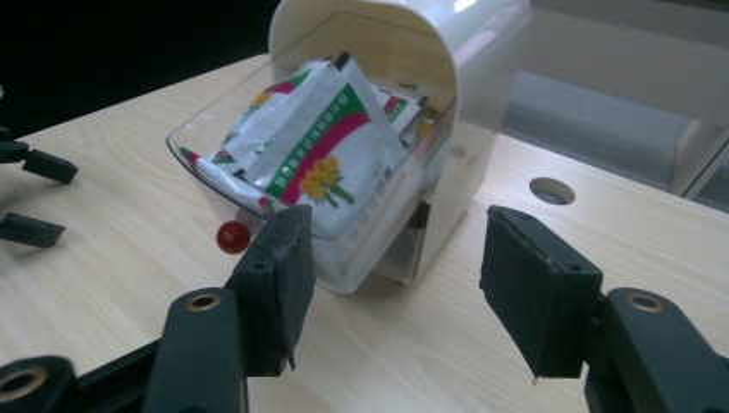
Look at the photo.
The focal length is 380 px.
### Report the depth value at the small red knob at (232, 234).
A. 30.7 cm
B. 50.6 cm
C. 11.3 cm
D. 18.6 cm
D.

### Is point (189, 226) more distant from the camera than 20 cm?
A. Yes
B. No
A.

### Compute the depth difference, point (698, 302) minus point (542, 265).
A. 38.7 cm
B. 63.0 cm
C. 23.8 cm
D. 102.6 cm
C.

### Tell me the distance between the camera and point (172, 179).
A. 24.0 cm
B. 40.1 cm
B.

### Please compare point (643, 210) and point (47, 305) and say which is nearer to the camera.
A. point (643, 210)
B. point (47, 305)
B.

### How far is point (226, 171) from me, looking through this camera?
A. 24.0 cm
B. 16.8 cm
B.

